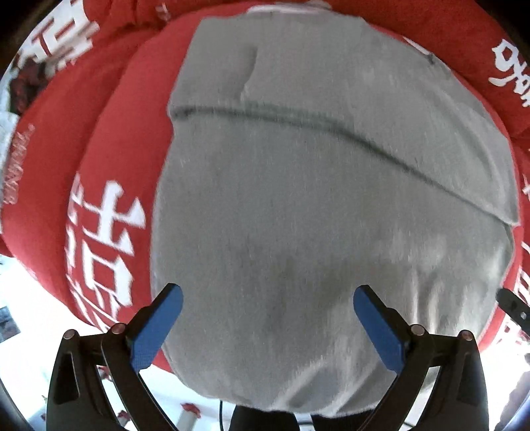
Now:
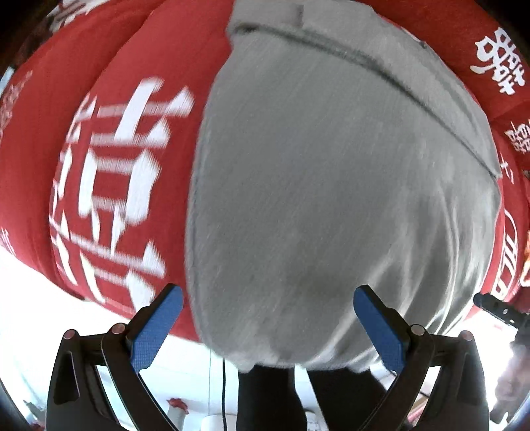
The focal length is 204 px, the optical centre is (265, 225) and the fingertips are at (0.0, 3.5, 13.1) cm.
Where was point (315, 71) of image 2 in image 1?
[266, 146]
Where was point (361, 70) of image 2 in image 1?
[324, 136]
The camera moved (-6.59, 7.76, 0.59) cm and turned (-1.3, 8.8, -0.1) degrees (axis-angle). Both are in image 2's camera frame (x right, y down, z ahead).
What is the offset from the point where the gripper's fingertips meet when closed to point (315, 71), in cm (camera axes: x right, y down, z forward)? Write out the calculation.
In image 1: (266, 146)
Lens distortion: too large to triangulate
Depth ≈ 13.1 cm
Right of the camera ≈ 4.1 cm
Down from the camera ≈ -12.9 cm
Offset = (right, down, depth) − fingertips = (4.1, -12.9, 13.1) − (0.0, 3.5, 13.1) = (4.1, -16.4, 0.0) cm
Between the fingers? no
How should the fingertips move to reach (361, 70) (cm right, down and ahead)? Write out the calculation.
In image 1: (324, 136)
Lens distortion: too large to triangulate
Depth ≈ 13.8 cm
Right of the camera ≈ 9.2 cm
Down from the camera ≈ -14.9 cm
Offset = (right, down, depth) − fingertips = (9.2, -14.9, 13.8) − (0.0, 3.5, 13.1) = (9.2, -18.4, 0.7) cm
Between the fingers? no
